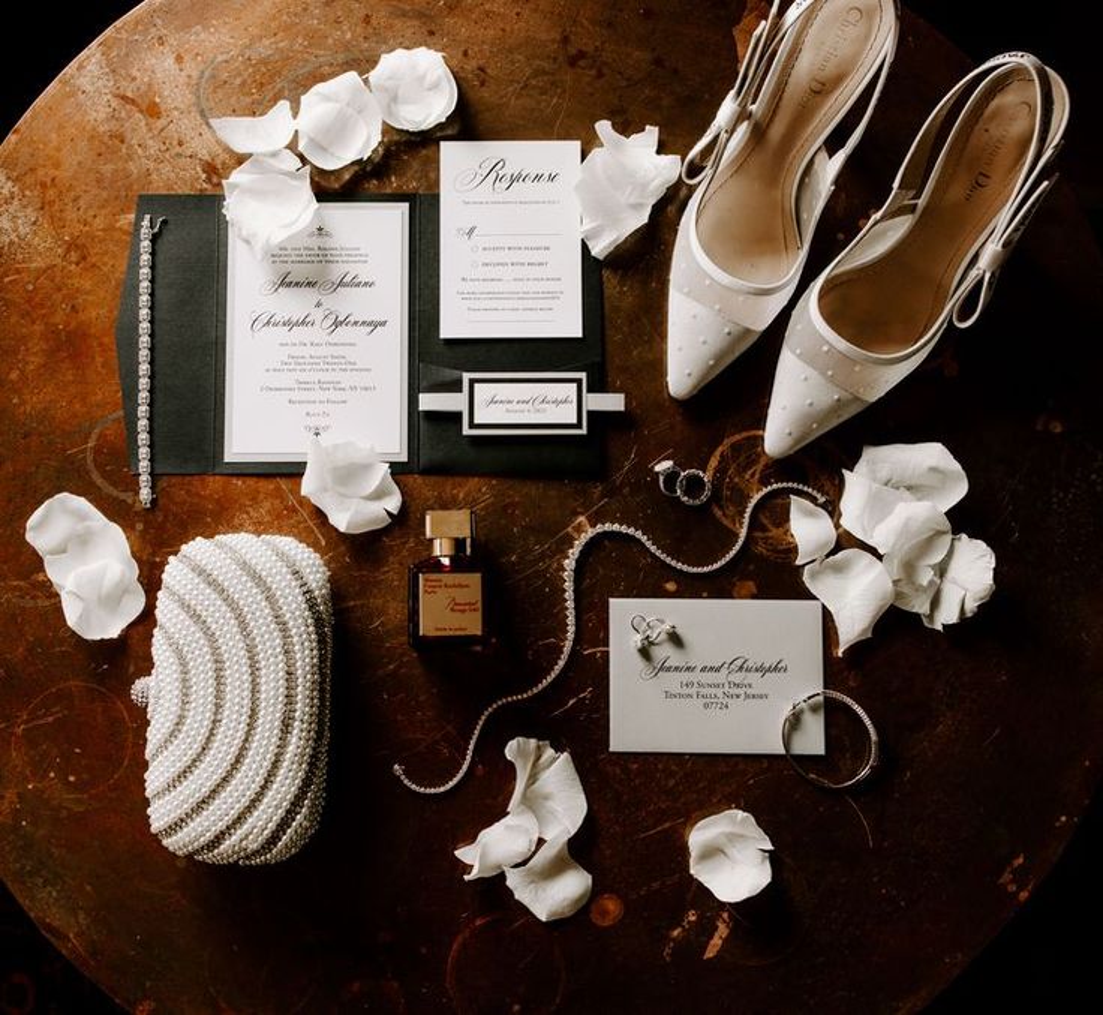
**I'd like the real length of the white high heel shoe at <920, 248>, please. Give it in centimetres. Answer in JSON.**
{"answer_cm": 30.2}

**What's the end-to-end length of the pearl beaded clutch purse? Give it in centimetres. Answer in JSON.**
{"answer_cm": 19.5}

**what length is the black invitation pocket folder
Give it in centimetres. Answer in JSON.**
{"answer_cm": 31.5}

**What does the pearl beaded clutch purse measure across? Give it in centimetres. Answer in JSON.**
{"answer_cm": 11.9}

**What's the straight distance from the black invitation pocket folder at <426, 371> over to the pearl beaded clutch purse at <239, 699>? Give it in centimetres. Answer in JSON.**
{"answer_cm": 23.8}

